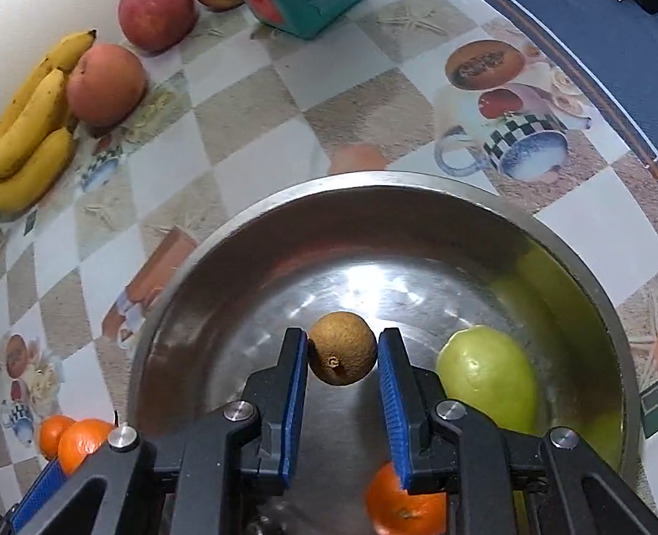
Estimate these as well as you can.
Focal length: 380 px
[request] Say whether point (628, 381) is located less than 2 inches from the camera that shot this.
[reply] No
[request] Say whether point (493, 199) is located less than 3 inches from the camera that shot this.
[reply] No
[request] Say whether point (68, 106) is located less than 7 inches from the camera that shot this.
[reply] No
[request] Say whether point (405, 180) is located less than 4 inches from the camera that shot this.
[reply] No
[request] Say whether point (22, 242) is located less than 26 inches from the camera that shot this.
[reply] Yes
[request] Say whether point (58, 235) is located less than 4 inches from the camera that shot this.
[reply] No
